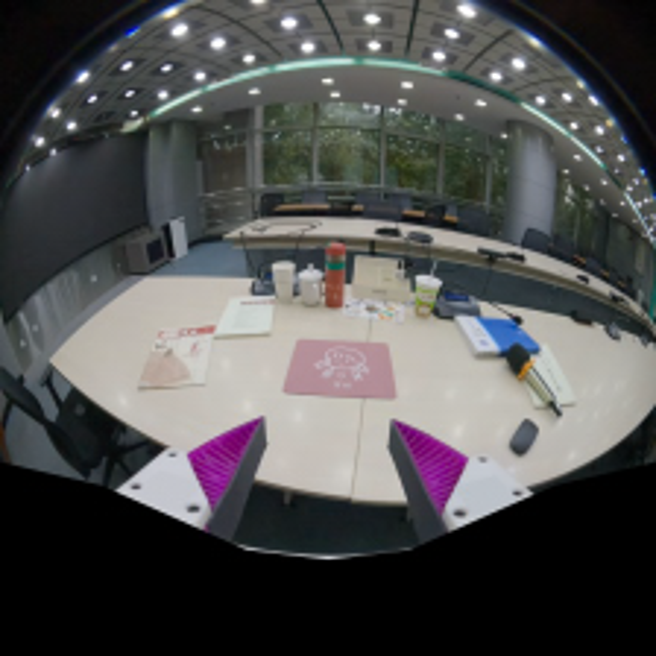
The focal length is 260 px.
Measured point to point, the pale table near (294, 440) and the pink mouse mat near (341, 367) are 24 cm apart.
Checking the small dark mouse near (525, 437) against the pink mouse mat near (341, 367), the one with less depth is the small dark mouse.
The distance of the surface at (171, 139) from the small dark mouse near (525, 437) is about 579 cm.
The distance between the camera and the surface at (434, 183) comes out to 454 cm.
